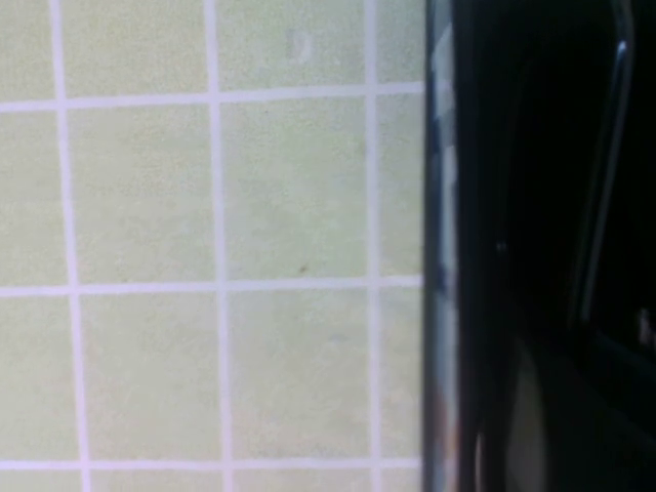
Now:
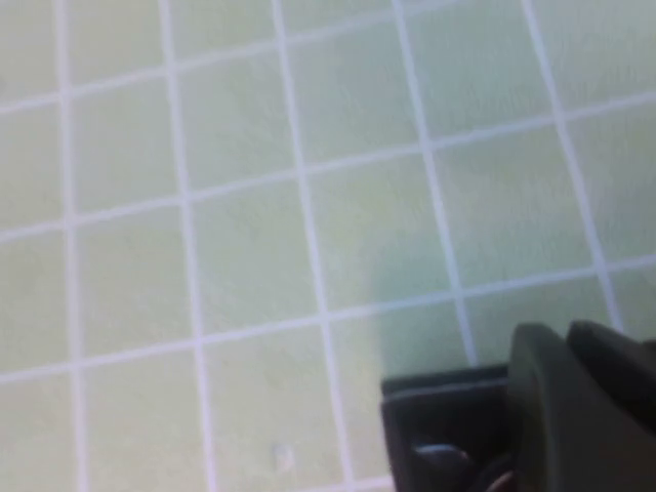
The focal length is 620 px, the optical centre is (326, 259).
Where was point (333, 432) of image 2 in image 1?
[356, 25]
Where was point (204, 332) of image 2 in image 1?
out of view
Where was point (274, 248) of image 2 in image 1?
out of view
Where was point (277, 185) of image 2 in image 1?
out of view
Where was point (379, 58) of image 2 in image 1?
out of view
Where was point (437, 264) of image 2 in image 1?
out of view
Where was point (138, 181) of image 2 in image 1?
out of view
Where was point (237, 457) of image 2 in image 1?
[238, 42]
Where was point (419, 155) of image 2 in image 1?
out of view
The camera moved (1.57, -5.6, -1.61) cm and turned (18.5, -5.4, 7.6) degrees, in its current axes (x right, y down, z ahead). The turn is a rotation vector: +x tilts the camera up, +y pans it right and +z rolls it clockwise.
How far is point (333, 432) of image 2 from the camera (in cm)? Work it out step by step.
In image 1: (356, 25)
Lens distortion: small
With the camera's turn undone = (356, 25) rotated by (-18.5, 5.4, -7.6) degrees = (395, 229)
Disparity in y = 229 - 432 = -203 px
Pixels from centre = 229 - 259 = -30 px
Depth = (focal length * move down - pixels from centre * move ahead) / disparity = (620 * (-5.6) - (-30) * (-1.61)) / (-203) = (-3472 - 48.3) / (-203) = -3520.3 / (-203) = 17.3 cm
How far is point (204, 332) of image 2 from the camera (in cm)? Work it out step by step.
In image 1: out of view, so can't triangulate
Depth by eye ~ 18.9 cm
